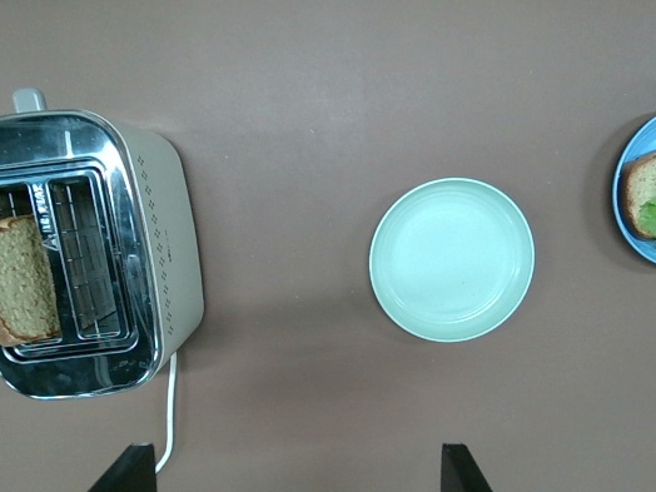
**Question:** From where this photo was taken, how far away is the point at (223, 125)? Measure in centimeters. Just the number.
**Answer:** 58.0

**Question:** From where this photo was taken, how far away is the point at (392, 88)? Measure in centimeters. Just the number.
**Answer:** 57.7

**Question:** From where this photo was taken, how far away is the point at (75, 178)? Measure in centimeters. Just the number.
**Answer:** 40.7

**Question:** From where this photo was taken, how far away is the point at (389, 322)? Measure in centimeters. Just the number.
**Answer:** 60.9

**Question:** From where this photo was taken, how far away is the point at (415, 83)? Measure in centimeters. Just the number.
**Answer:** 57.6

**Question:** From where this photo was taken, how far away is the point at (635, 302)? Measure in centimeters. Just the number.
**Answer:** 61.1

